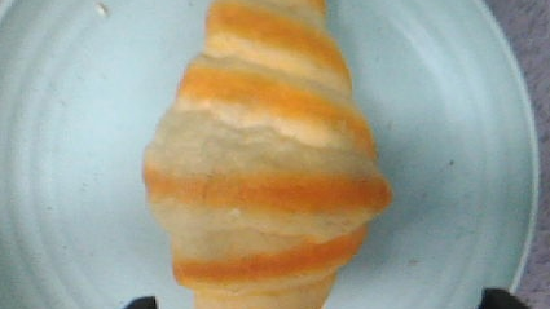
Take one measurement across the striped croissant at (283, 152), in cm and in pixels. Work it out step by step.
Actual size ≈ 8.0 cm
Edge pixels: (149, 199), (368, 124)
Size in the image = √((368 − 149)² + (199 − 124)²) = 231 px
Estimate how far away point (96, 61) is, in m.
0.232
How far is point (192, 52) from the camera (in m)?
0.242
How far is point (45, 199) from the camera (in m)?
0.224
